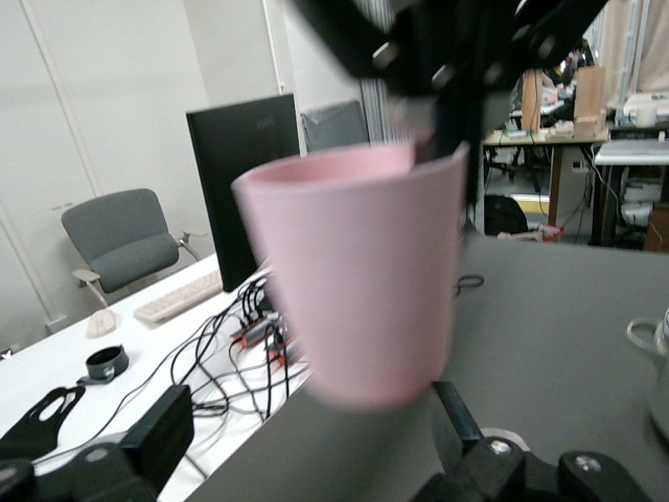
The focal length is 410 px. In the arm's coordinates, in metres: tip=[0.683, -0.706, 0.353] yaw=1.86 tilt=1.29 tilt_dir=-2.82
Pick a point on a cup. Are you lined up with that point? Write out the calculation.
Cup: pixel (361, 282)
Spot straight below the gripper: below the picture
Error right in the picture ~ 0.026 m
Error up in the picture ~ 0.010 m
Picture right, in the arm's axes = (cos(yaw), sin(yaw)) = (cos(1.86), sin(1.86)) = (-0.285, 0.958)
Picture up, in the arm's axes = (-sin(yaw), cos(yaw)) = (-0.958, -0.285)
Move = error right * picture right + error up * picture up = 0.026 * (-0.285, 0.958) + 0.010 * (-0.958, -0.285) = (-0.017, 0.022) m
Goal = tip + move = (0.683, -0.706) + (-0.017, 0.022) = (0.666, -0.684) m
Length of the move = sqrt((-0.017)**2 + 0.022**2) = 0.028 m
Lined up (within 0.02 m)? 0.028 >= 0.02, so no
